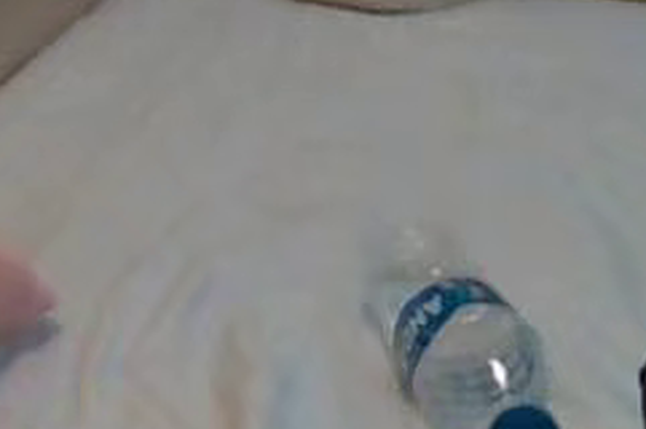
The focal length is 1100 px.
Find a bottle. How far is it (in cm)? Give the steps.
Pixel: (462, 352)
Edge pixels: (406, 396), (515, 314)
Size in the image = √((515 - 406)² + (396 - 314)²) = 136 px
True size ≈ 6.4 cm
Distance = focal length × true size / size in the image = 1100 × 6.4 / 136 = 51.8 cm
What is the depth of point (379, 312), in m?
0.610
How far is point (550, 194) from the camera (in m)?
0.733
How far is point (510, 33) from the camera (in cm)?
103.2
